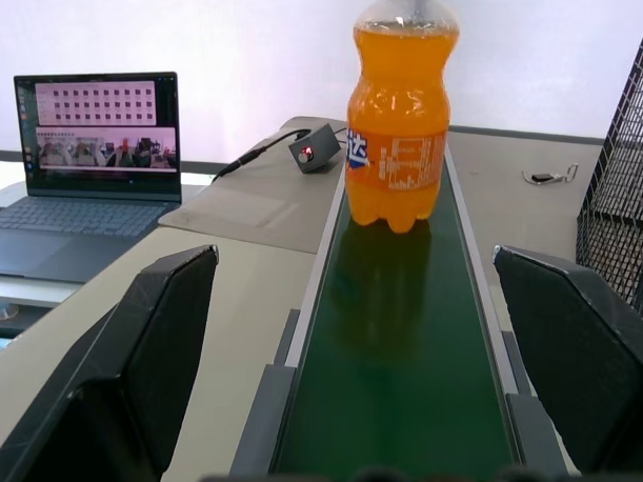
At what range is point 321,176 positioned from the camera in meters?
0.539

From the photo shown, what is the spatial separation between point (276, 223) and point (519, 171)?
12.70 inches

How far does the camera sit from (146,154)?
762 mm

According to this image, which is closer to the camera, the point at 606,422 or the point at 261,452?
the point at 606,422

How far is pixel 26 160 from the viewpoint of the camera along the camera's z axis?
814mm

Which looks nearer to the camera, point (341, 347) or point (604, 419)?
point (604, 419)

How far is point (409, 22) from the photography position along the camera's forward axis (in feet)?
0.707

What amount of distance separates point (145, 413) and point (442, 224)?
9.15 inches

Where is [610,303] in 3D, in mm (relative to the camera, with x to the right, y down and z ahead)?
(48, 10, 68)

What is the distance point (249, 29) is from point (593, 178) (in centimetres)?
65.7

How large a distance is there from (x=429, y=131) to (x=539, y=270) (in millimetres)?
163

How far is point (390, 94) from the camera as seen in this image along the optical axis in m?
0.228

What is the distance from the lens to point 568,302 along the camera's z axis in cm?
7.4

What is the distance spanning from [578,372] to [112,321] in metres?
0.079

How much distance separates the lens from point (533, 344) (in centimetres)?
8.6

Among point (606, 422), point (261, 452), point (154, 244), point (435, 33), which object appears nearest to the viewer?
point (606, 422)

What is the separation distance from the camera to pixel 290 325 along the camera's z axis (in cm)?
20.3

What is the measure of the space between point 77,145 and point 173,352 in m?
0.855

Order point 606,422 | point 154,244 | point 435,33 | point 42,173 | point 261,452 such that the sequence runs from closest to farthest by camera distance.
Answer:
point 606,422, point 261,452, point 435,33, point 154,244, point 42,173

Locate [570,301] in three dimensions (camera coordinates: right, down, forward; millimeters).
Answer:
(44, 11, 73)

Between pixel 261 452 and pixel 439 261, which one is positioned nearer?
pixel 261 452

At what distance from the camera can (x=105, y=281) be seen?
1.172ft

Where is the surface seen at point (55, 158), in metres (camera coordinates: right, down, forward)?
(-0.518, -0.161, 0.801)
